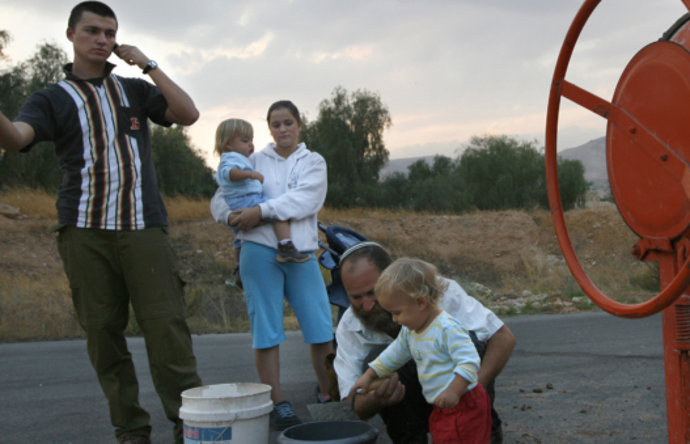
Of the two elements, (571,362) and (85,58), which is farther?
(571,362)

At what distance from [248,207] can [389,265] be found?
1604 millimetres

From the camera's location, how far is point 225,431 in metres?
2.71

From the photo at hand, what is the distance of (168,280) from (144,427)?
2.73 feet

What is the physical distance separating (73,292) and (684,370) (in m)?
2.85

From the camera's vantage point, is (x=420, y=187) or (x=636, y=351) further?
(x=420, y=187)

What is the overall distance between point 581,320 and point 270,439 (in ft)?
23.0

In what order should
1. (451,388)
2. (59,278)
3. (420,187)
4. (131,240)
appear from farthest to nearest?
(420,187)
(59,278)
(131,240)
(451,388)

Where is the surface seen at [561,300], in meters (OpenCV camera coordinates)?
(4.07, 1.49, 12.43)

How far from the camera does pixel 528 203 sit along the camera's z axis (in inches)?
1471

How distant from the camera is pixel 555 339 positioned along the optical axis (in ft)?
24.9

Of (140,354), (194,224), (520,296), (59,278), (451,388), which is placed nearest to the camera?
(451,388)

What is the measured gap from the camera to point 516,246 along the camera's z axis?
2681 cm

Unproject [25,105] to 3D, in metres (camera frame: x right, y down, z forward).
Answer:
(-1.66, -0.61, 3.30)

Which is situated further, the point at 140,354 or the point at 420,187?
the point at 420,187

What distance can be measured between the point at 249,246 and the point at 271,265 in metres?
0.19

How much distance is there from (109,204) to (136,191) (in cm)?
16

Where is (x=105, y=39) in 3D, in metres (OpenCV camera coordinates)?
(-1.30, -0.98, 3.47)

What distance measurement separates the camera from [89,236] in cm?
333

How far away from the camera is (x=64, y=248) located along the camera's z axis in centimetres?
337

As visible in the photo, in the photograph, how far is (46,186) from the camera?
85.5 ft

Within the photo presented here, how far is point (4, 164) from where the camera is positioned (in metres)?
25.2

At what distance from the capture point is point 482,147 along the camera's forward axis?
145 feet
